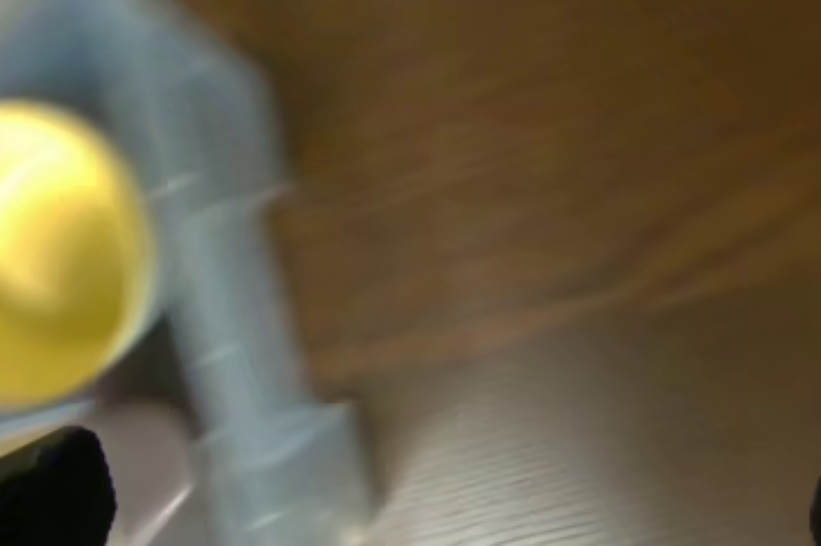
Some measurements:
In the photo, the yellow cup seen at column 7, row 234 is found to the left of the gripper.
In the gripper's forward direction, the gap from the tips to the yellow cup seen at column 7, row 234 measures 218 mm.
